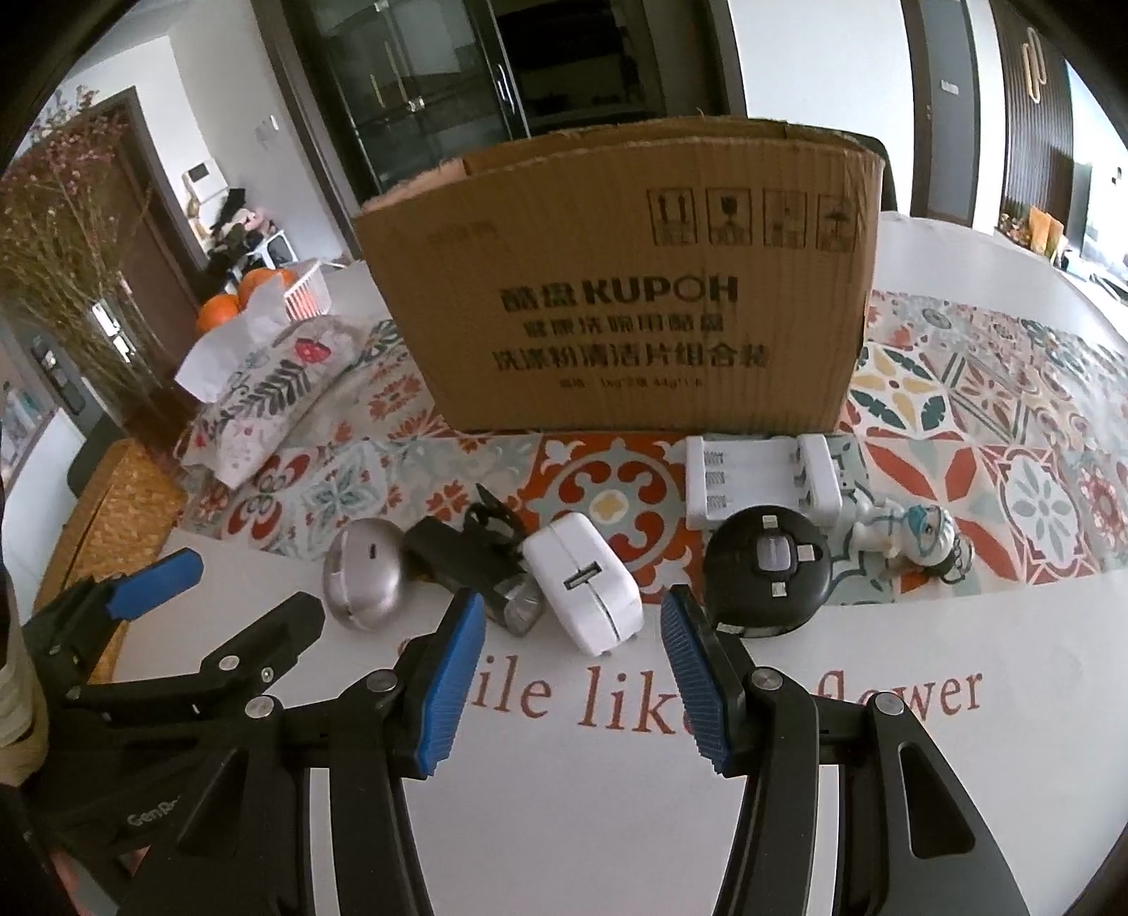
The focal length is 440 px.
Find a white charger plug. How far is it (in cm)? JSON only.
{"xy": [586, 585], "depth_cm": 14.3}
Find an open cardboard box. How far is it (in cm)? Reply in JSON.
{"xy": [635, 296], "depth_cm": 17.0}
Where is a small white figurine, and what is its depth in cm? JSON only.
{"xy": [910, 533], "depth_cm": 14.1}
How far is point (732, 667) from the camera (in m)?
0.08
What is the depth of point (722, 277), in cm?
15.3
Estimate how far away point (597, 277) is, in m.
0.17
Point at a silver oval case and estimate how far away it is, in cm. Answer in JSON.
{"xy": [364, 585], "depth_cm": 18.4}
